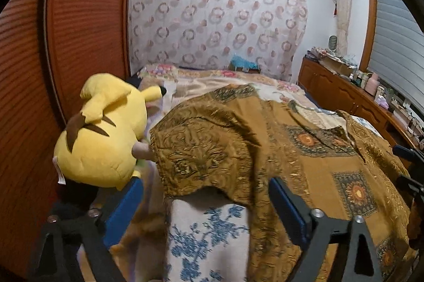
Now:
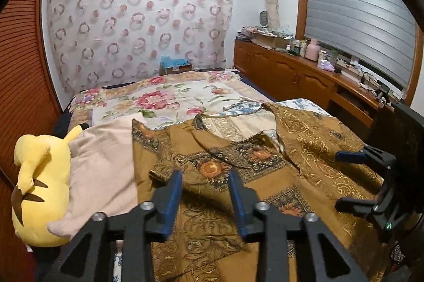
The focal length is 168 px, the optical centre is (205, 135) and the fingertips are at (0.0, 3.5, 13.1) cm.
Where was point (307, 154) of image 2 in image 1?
[368, 155]
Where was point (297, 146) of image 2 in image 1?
[362, 146]
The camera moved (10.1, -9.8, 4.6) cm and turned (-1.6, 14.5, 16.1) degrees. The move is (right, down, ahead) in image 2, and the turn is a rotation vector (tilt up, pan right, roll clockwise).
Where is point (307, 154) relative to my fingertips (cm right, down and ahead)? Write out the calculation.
Same point in image 1: (368, 155)
Lens distortion: too large to triangulate
Estimated depth ≈ 28.9 cm
Right of the camera ≈ 20.5 cm
Down from the camera ≈ 3.8 cm
From the fingertips = (right, down, depth) − fingertips = (20.5, 3.8, 28.9) − (0.0, 3.5, 13.1) = (20.5, 0.3, 15.8) cm
If I closed now, would that point be between the fingertips? no
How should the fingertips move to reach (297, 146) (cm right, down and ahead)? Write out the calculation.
Same point in image 1: (362, 146)
Lens distortion: too large to triangulate
Estimated depth ≈ 29.9 cm
Right of the camera ≈ 18.3 cm
Down from the camera ≈ 2.1 cm
From the fingertips = (right, down, depth) − fingertips = (18.3, 2.1, 29.9) − (0.0, 3.5, 13.1) = (18.3, -1.4, 16.8) cm
If I closed now, would that point be between the fingertips? no
